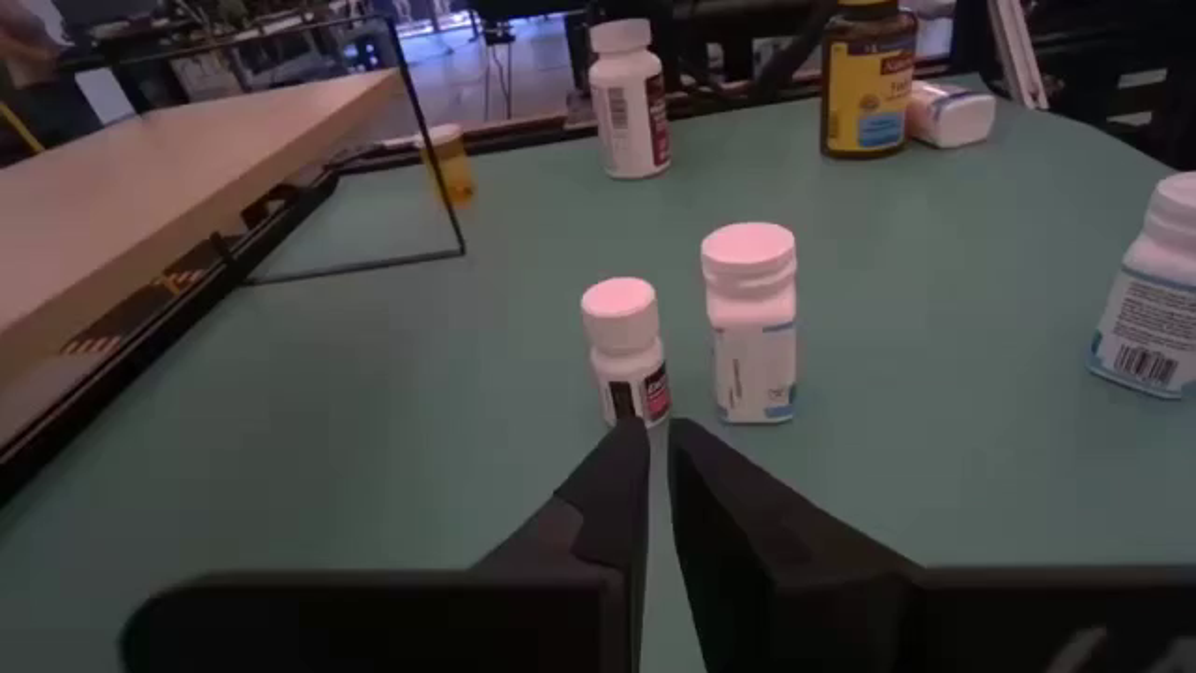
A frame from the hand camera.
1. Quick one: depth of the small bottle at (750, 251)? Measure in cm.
24.2 cm
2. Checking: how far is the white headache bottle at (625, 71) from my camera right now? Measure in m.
0.517 m
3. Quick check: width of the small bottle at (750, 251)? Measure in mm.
34 mm
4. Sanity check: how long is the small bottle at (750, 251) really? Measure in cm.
8.6 cm
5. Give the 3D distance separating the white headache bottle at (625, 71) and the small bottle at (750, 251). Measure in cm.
33.9 cm
